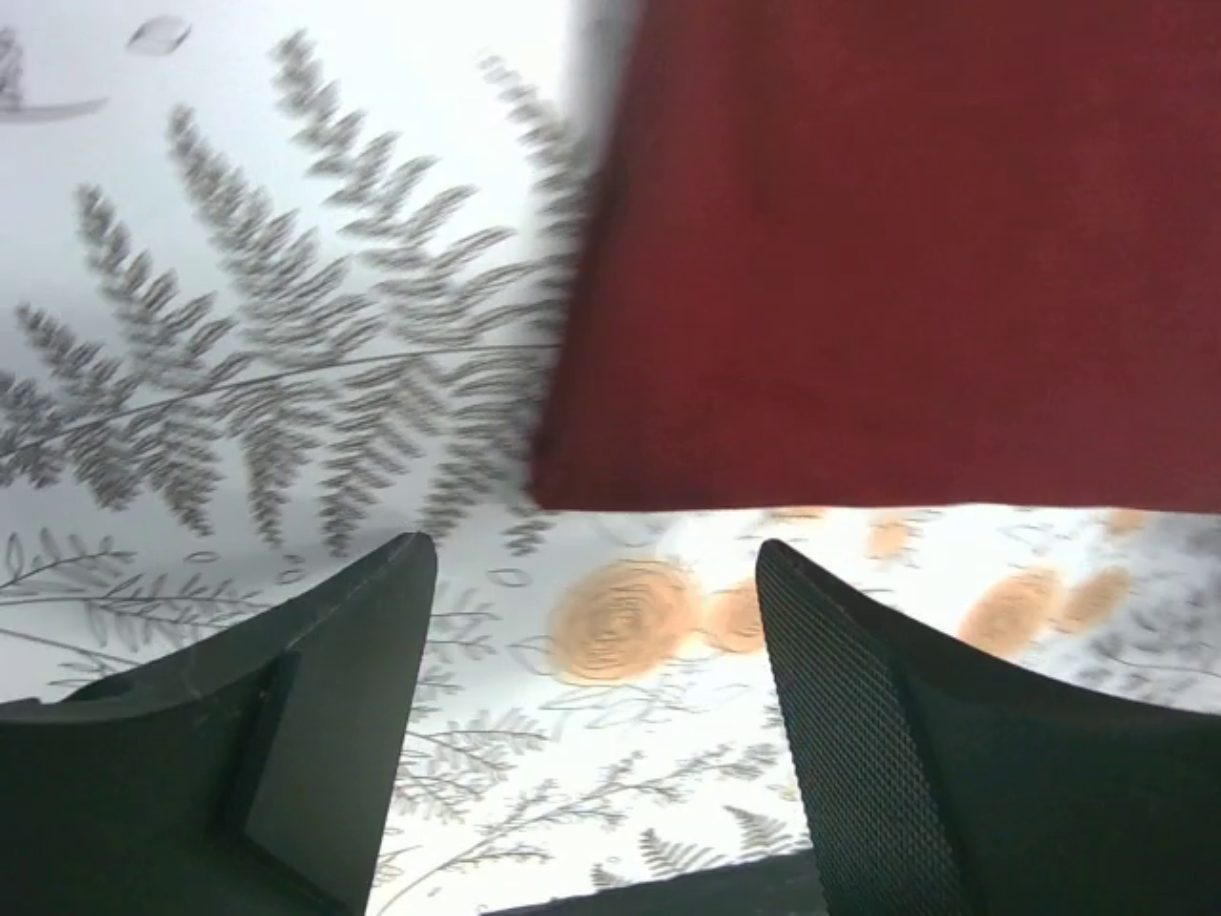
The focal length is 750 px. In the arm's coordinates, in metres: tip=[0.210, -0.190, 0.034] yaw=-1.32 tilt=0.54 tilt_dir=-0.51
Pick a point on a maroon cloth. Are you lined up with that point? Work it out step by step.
Maroon cloth: pixel (901, 266)
Going straight down, the gripper lands at: (561, 516)
Offset right in the picture ≈ 0.071 m
Offset up in the picture ≈ 0.050 m
Picture right, in the arm's axes = (cos(yaw), sin(yaw)) = (cos(-1.32), sin(-1.32)) = (0.248, -0.969)
Picture up, in the arm's axes = (-sin(yaw), cos(yaw)) = (0.969, 0.248)
Move = offset right × picture right + offset up × picture up = 0.071 × (0.248, -0.969) + 0.050 × (0.969, 0.248) = (0.066, -0.056) m
New position = tip + move = (0.210, -0.190) + (0.066, -0.056) = (0.276, -0.246) m
Distance to move = √(0.066² + (-0.056)²) = 0.087 m
Lined up (within 0.02 m)? 0.087 ≥ 0.02, so no
